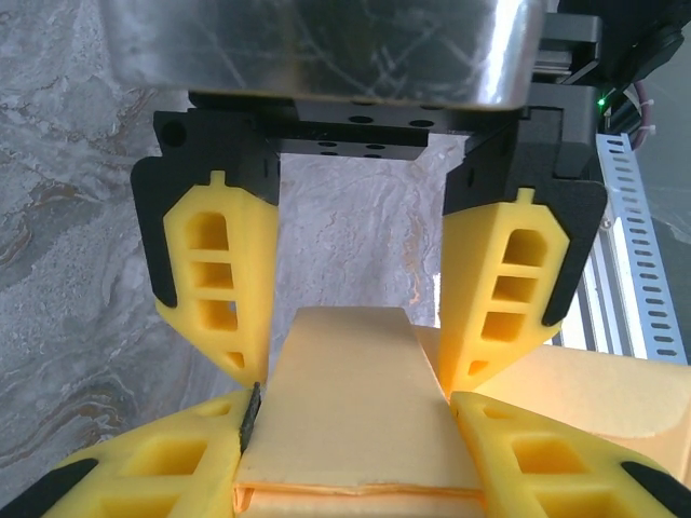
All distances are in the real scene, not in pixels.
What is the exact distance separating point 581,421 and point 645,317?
30.1cm

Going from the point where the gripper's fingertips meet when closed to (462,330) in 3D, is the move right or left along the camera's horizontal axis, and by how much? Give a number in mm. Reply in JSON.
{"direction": "right", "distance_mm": 29}

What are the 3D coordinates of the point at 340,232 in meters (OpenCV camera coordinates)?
(-0.008, -0.021, 0.335)

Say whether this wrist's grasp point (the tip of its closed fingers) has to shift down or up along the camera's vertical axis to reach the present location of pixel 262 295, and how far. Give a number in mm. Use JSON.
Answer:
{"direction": "up", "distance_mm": 25}

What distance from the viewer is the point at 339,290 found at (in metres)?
0.317

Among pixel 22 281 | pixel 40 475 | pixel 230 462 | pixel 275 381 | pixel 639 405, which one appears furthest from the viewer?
pixel 22 281

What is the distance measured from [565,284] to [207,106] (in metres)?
0.104

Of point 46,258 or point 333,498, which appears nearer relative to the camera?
point 333,498

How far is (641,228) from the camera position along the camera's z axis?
38.5 cm

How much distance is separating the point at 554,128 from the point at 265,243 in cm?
8.3

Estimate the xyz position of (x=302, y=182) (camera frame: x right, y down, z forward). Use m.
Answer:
(-0.039, -0.062, 0.345)

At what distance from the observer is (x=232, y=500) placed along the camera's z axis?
63 millimetres

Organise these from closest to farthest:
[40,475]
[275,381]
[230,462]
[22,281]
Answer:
[230,462], [275,381], [40,475], [22,281]

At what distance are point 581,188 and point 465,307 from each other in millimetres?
41

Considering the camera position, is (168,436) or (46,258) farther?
(46,258)

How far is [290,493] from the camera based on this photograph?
0.064 metres

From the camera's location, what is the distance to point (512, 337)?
11.5 centimetres

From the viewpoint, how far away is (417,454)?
0.233ft

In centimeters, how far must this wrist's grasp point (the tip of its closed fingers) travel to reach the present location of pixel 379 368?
1.5

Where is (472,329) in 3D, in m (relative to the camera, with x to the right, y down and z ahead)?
(0.032, 0.019, 0.113)

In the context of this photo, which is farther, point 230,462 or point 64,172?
point 64,172

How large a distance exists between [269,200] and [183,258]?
0.126 ft

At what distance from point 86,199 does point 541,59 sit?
319mm

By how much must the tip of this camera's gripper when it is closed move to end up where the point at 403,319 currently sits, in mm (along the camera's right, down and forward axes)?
(16, -15, 47)

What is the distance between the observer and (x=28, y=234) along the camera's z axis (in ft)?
0.963

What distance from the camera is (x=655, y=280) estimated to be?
1.205ft

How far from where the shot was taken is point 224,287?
0.111 metres
